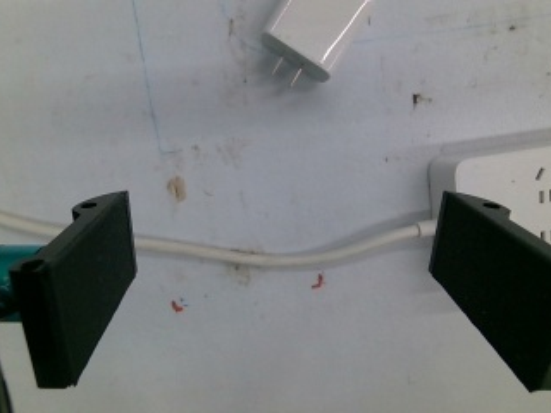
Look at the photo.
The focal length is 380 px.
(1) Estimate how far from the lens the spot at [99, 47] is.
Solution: 220 mm.
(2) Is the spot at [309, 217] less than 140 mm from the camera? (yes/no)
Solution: No.
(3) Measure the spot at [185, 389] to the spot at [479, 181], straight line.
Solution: 234 mm.
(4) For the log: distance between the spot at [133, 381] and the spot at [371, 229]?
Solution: 193 mm.
